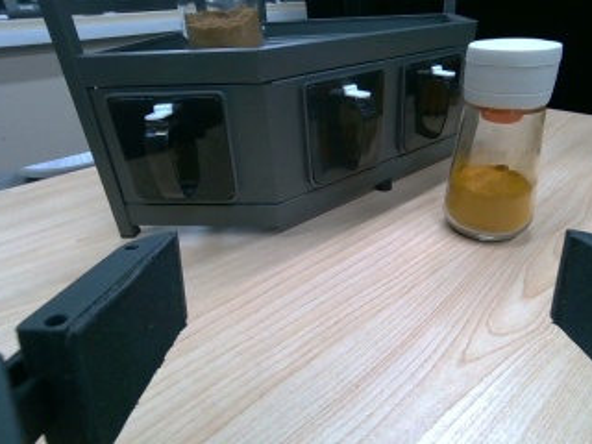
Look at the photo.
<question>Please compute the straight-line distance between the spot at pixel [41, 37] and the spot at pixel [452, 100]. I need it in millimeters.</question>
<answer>1316 mm</answer>
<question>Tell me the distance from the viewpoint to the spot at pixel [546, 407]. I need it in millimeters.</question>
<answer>176 mm</answer>
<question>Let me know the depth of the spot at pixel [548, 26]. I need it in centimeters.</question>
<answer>88.7 cm</answer>
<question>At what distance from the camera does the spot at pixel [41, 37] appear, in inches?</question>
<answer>48.9 in</answer>
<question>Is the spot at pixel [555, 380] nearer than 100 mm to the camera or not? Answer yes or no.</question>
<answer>no</answer>
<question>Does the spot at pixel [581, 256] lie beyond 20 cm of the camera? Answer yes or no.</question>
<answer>no</answer>
